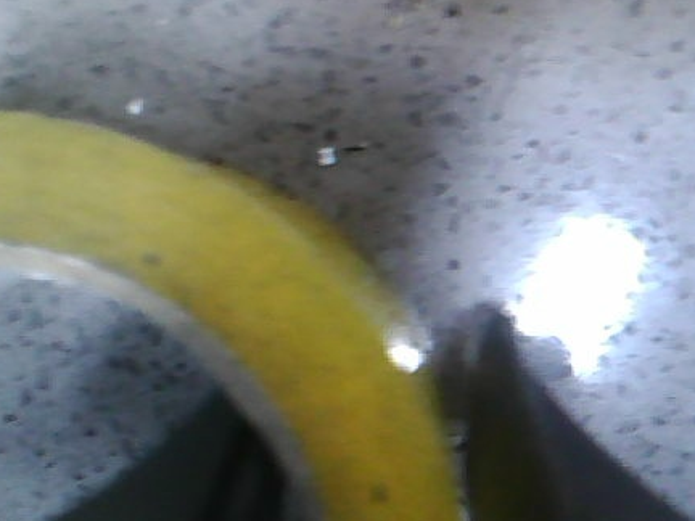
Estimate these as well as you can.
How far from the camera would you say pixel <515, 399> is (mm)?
105 mm
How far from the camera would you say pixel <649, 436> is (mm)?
130 mm
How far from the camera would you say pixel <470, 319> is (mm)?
133 mm
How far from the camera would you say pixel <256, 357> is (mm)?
89 mm
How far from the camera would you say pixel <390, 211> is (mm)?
134 mm
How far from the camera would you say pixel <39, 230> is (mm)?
90 mm
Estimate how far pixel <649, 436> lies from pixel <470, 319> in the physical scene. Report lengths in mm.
35 mm
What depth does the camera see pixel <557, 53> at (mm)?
130 mm
